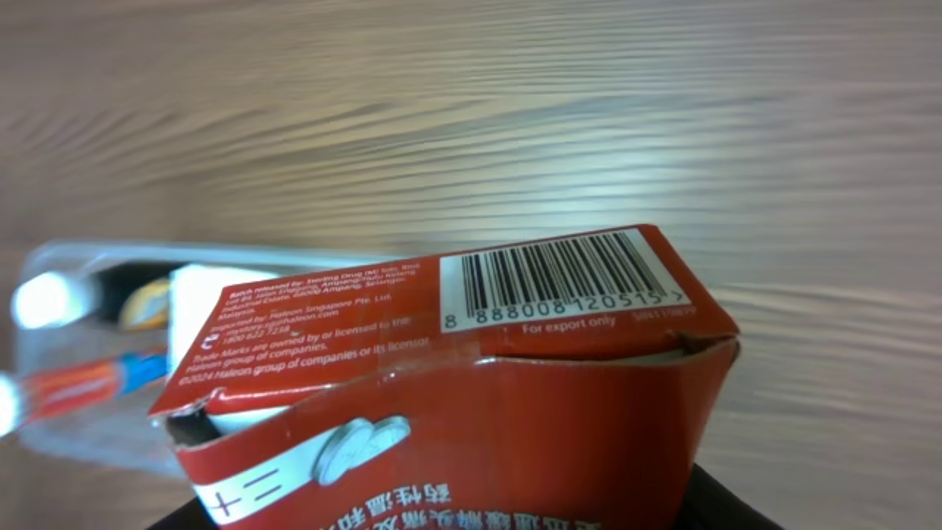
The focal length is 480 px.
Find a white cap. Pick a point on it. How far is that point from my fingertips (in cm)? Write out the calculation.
Where the fingertips would meet: at (465, 438), depth ~ 9.5 cm
White cap: at (56, 296), depth ~ 28.0 cm
Forward = object depth - fingertip depth = 28.0 - 9.5 = 18.5 cm
Right of the fingertips ~ -24.3 cm
Down from the fingertips ~ -1.5 cm
Distance = sqrt(forward**2 + right**2 + down**2) = sqrt(18.5**2 + (-24.3)**2 + (-1.5)**2) = 30.6 cm
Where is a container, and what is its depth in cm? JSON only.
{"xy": [106, 435], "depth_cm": 41.7}
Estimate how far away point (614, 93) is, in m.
0.314
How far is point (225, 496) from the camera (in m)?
0.058
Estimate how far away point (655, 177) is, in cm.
30.8
